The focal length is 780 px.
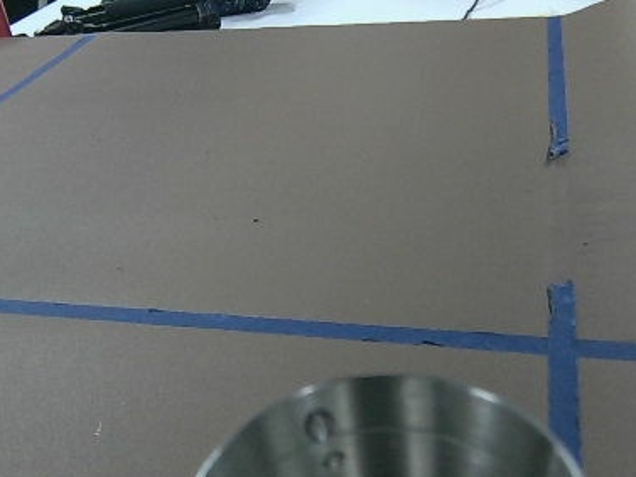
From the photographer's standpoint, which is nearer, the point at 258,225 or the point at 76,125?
the point at 258,225

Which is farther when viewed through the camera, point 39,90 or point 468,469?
point 39,90

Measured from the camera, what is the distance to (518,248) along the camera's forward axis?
350 mm

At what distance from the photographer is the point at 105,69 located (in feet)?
2.070

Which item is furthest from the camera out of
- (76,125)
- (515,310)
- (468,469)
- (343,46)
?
(343,46)

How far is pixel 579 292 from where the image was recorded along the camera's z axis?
31.8 cm

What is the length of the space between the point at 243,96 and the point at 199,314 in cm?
25.0

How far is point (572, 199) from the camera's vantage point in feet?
1.248

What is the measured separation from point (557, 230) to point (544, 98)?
15.4cm

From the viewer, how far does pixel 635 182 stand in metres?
0.388

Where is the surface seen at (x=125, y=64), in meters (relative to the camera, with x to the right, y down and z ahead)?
(-0.157, -0.141, 0.639)

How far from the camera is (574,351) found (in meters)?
0.288

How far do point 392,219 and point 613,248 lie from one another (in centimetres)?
10.1

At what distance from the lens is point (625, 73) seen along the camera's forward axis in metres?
0.505

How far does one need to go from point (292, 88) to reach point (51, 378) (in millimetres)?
306

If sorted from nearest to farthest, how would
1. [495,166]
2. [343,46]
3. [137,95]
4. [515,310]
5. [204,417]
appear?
[204,417] < [515,310] < [495,166] < [137,95] < [343,46]

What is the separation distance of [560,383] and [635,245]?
0.097 m

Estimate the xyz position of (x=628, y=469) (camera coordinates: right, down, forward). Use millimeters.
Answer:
(94, 70, 240)

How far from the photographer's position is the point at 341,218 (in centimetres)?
38.8

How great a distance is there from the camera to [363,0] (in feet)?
3.612

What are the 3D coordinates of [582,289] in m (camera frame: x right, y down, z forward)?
(0.107, 0.021, 0.320)

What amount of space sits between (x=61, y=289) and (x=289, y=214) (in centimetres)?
11.6

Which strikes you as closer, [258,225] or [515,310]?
[515,310]
